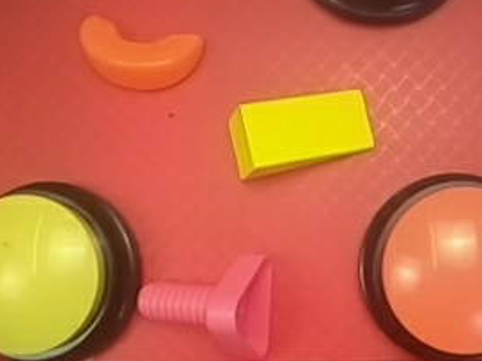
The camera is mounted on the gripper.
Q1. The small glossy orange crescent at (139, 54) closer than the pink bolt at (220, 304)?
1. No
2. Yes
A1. 1

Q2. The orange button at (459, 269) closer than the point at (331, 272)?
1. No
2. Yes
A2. 2

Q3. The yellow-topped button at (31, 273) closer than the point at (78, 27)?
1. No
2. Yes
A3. 2

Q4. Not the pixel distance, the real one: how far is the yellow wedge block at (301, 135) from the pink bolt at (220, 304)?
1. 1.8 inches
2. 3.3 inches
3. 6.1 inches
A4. 2

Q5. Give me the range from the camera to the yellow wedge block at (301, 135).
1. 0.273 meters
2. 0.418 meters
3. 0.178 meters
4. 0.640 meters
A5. 1

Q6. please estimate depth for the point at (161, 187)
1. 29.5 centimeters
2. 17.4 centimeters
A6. 1

